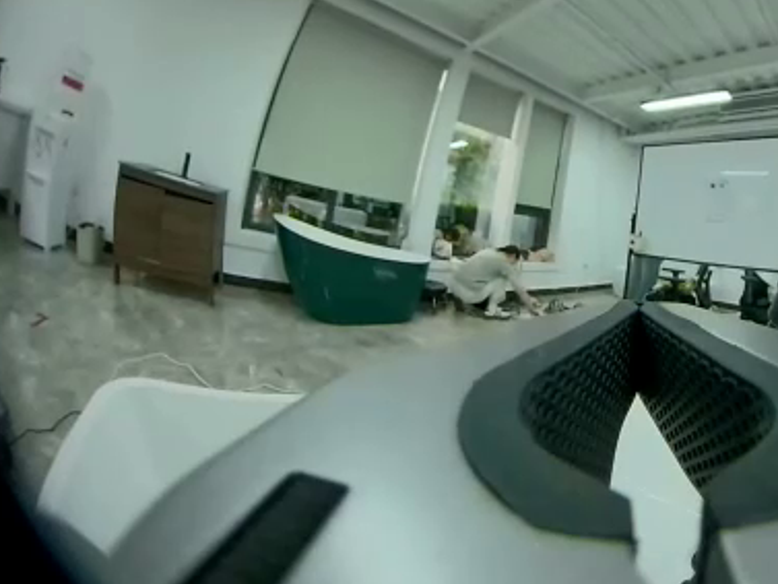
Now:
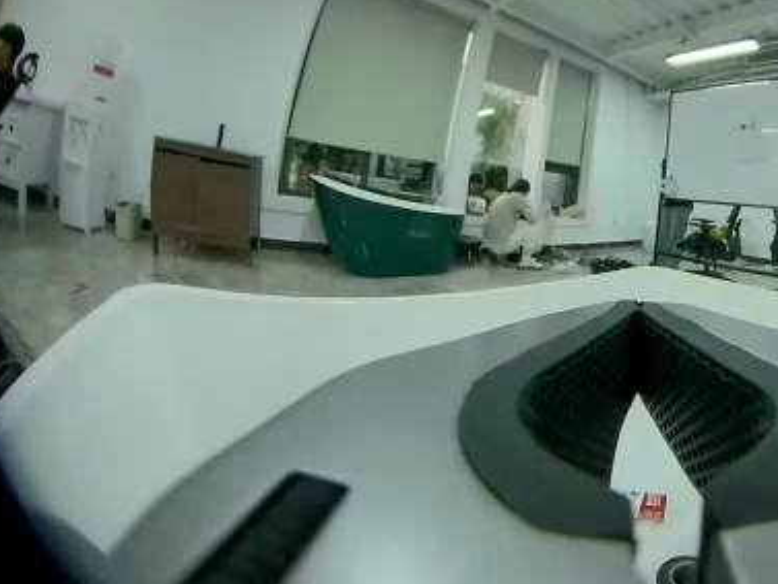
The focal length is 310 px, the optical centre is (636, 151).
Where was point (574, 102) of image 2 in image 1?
[547, 143]
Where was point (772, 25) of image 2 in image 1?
[746, 76]
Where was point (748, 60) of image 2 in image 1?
[720, 109]
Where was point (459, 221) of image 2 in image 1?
[424, 268]
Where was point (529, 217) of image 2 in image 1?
[497, 267]
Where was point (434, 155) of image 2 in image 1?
[401, 196]
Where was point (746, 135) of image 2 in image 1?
[715, 193]
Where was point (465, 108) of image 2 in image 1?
[435, 148]
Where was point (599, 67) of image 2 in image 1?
[573, 109]
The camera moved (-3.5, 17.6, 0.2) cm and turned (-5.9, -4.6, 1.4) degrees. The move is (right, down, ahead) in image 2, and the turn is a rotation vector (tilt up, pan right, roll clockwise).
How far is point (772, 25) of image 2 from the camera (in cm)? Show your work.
In image 1: (746, 76)
Lens distortion: too large to triangulate
Depth by eye: about 315.0 cm
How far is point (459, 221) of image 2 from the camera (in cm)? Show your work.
In image 1: (424, 268)
Lens distortion: too large to triangulate
Depth by eye: about 222.0 cm
